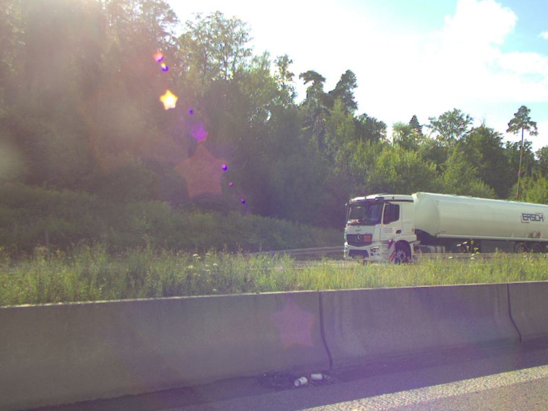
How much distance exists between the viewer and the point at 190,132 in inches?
1870

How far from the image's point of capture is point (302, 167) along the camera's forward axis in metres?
47.9

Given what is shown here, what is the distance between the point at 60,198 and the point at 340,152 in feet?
123

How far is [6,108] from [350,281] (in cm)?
3561

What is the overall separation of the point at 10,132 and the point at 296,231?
66.1 ft

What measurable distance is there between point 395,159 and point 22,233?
23683mm

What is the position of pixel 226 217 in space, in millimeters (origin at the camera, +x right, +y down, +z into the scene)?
(-3318, 848, 34415)

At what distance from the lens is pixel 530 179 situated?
156 ft

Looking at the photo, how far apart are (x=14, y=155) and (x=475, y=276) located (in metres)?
32.8

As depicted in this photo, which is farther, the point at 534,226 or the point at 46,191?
the point at 46,191

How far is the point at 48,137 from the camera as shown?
117ft

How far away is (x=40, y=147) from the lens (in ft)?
110

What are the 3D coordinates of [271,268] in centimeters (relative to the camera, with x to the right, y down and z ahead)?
(-3, 74, 613)

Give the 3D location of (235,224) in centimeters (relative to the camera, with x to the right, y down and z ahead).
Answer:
(-253, 120, 3220)

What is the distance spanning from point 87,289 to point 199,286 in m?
1.25

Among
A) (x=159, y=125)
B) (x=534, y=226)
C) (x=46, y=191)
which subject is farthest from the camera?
(x=159, y=125)

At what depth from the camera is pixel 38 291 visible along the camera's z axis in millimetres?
4725

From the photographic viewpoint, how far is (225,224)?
31103 millimetres

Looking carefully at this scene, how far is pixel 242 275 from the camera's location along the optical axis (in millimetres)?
6089

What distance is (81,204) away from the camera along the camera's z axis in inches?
1079

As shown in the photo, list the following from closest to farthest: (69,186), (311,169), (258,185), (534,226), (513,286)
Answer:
(513,286) < (534,226) < (69,186) < (311,169) < (258,185)

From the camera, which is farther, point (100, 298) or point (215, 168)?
point (215, 168)
